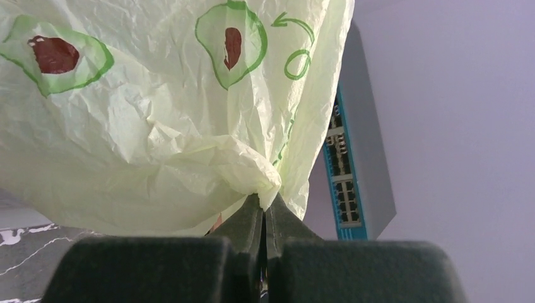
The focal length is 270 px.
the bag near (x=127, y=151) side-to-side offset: 0.062 m to the left.
